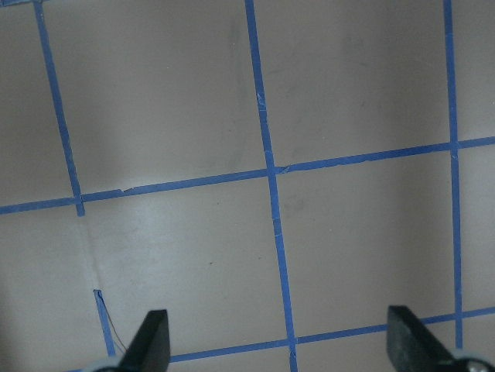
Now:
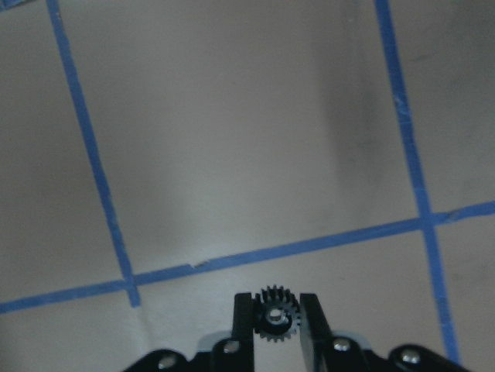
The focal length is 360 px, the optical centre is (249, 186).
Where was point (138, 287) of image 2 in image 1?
[84, 203]
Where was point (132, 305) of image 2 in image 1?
[78, 215]
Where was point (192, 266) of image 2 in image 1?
[122, 190]
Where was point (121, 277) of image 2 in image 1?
[72, 196]
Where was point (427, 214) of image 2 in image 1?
[271, 167]
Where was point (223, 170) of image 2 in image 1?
[147, 129]
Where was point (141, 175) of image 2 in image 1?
[91, 127]
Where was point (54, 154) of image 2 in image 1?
[30, 107]
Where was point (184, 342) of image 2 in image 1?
[113, 241]
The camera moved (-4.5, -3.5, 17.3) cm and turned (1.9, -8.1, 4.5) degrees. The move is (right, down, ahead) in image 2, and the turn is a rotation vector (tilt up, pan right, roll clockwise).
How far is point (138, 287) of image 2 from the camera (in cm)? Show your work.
In image 1: (84, 203)
Lens distortion: small
Corrected for the turn = (84, 203) rotated by (-1.9, 8.1, -4.5) degrees = (144, 224)
Disparity in y = 224 - 287 = -63 px
Pixels from centre = 224 - 186 = 38 px
Depth = (focal length × move down - pixels from centre × move ahead) / disparity = (360 × (-3.5) - 38 × 17.3) / (-63) = (-1260 - 657.4) / (-63) = -1917.4 / (-63) = 30.4 cm
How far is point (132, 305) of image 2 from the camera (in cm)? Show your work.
In image 1: (78, 215)
Lens distortion: small
Corrected for the turn = (78, 215) rotated by (-1.9, 8.1, -4.5) degrees = (139, 236)
Disparity in y = 236 - 305 = -69 px
Pixels from centre = 236 - 186 = 50 px
Depth = (focal length × move down - pixels from centre × move ahead) / disparity = (360 × (-3.5) - 50 × 17.3) / (-69) = (-1260 - 865) / (-69) = -2125 / (-69) = 30.8 cm
